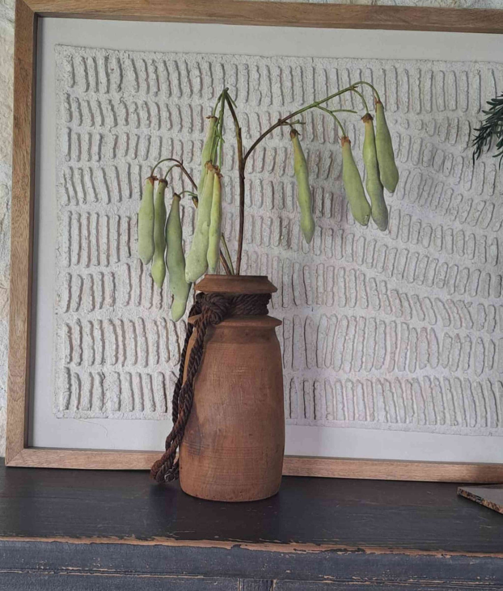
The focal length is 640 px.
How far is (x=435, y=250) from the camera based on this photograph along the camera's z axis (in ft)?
2.66

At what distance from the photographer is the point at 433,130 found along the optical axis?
81cm

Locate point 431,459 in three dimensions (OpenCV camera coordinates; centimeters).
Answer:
(23, 21, 80)

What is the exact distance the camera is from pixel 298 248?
81 centimetres

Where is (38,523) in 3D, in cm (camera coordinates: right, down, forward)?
(-20, 21, 60)

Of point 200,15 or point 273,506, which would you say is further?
point 200,15

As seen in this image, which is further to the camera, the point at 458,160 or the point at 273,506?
the point at 458,160

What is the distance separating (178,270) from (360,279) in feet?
0.79

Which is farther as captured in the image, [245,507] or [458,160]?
[458,160]

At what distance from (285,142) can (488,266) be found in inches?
11.9

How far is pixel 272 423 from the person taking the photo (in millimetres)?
677

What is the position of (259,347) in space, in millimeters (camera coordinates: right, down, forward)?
(9, 56, 682)

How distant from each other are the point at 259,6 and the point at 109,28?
19 cm

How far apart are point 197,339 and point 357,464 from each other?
10.7 inches

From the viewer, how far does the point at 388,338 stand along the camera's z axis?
31.8 inches

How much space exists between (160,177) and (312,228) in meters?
0.22

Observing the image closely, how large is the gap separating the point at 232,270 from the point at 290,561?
12.3 inches

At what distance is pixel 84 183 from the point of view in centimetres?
82

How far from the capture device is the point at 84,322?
81 cm

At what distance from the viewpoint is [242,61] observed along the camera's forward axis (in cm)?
81

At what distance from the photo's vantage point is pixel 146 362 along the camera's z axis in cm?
81
